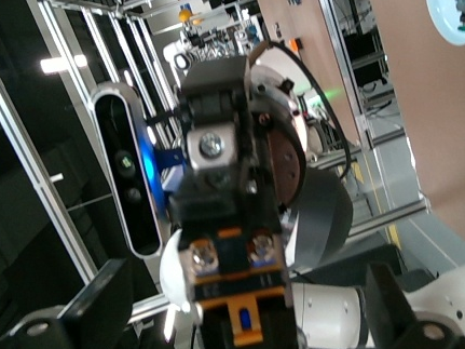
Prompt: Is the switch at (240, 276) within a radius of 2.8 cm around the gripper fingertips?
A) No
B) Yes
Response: B

